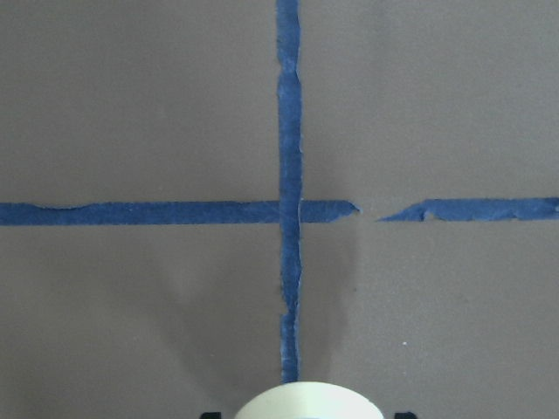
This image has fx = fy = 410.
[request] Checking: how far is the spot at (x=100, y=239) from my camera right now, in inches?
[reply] Looks like 7.1 in.
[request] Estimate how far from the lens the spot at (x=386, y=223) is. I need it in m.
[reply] That's 0.184 m.
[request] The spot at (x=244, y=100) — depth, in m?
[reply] It's roughly 0.175 m from the lens.
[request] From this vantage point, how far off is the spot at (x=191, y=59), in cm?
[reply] The camera is 17.2 cm from the spot at (x=191, y=59).
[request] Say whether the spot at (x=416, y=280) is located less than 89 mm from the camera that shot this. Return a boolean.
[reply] false
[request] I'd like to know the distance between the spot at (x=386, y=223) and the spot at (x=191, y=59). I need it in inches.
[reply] 4.4 in or so.
